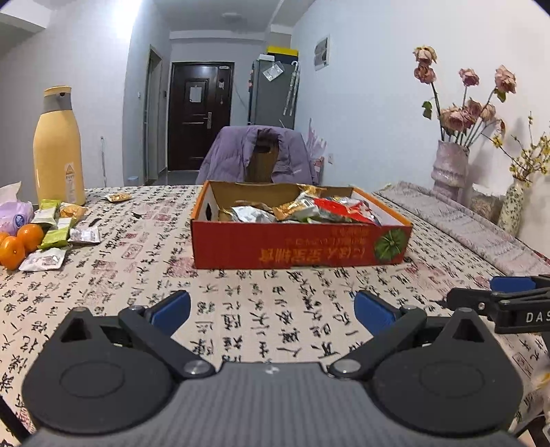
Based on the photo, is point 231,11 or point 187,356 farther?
point 231,11

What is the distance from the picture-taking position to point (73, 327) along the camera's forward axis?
6.7 cm

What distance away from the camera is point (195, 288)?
295 mm

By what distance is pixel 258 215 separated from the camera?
0.345 m

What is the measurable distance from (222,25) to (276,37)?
3.551 ft

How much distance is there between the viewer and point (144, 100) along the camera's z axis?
2.883 metres

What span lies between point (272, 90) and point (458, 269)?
3.066 meters

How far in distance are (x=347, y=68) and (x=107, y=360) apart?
83.22 inches

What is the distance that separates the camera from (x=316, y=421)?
0.041 m

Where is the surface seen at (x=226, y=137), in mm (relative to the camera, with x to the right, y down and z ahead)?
(-242, -473, 1252)

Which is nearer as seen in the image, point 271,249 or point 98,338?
point 98,338

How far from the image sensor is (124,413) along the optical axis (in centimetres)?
3.7

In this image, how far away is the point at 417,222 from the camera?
60.3cm

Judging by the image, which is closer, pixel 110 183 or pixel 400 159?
pixel 400 159

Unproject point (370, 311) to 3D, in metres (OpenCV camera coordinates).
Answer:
(0.047, 0.040, 0.115)

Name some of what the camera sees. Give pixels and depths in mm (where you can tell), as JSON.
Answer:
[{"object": "purple jacket", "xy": [229, 154], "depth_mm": 1245}, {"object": "yellow bottle", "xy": [58, 148]}, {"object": "tissue pack", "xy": [14, 213]}, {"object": "red cardboard box", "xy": [296, 246], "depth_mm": 339}]

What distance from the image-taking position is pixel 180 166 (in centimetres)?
453.8

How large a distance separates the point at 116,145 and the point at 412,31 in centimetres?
279.0
